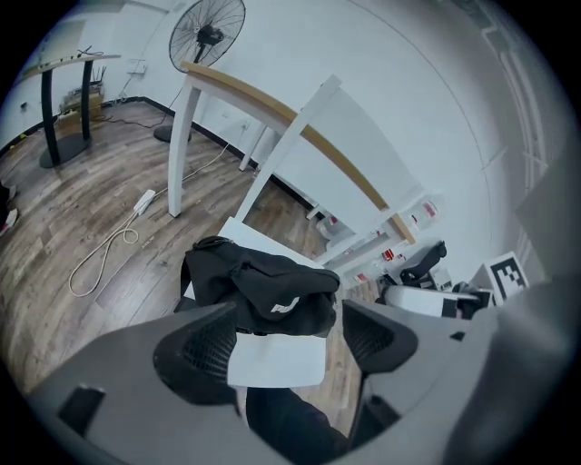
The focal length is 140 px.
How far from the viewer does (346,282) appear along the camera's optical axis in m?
1.291

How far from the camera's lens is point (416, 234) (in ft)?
4.008

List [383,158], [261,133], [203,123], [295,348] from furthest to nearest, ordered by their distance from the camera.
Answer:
[203,123] → [261,133] → [295,348] → [383,158]

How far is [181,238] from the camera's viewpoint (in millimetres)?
659

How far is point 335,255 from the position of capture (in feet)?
1.596

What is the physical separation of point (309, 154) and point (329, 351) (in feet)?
4.129

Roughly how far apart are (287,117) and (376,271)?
1280mm

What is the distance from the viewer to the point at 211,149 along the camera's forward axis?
1.297m

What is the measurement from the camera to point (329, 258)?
1.643 ft

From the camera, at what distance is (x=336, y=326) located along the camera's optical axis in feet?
3.330

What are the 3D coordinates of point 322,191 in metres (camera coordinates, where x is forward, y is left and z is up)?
(0.334, -0.084, 0.107)

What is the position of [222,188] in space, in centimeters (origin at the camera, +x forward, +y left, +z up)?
(107.2, 56.9, 38.3)

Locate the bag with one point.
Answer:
[272, 286]

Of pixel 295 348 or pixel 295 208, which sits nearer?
pixel 295 348

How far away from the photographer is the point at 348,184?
1.046 ft

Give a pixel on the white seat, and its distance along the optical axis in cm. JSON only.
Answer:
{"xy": [277, 359], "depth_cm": 25.9}

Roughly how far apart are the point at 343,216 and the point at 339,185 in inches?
3.76

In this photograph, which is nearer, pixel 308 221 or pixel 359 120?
pixel 359 120

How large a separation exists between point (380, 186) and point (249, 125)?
1.611 meters
